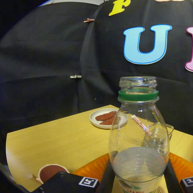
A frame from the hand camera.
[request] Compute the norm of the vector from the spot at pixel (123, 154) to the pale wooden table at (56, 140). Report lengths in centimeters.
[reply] Straight line: 42.9 cm.
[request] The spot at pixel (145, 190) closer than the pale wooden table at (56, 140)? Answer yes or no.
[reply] yes
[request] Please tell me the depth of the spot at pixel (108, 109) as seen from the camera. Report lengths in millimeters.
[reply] Close to 658 mm.
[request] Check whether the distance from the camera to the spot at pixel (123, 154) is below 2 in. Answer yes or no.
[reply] no
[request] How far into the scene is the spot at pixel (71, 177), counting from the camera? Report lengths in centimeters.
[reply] Roughly 7.3 cm.
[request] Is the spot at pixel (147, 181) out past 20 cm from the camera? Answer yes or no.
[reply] no
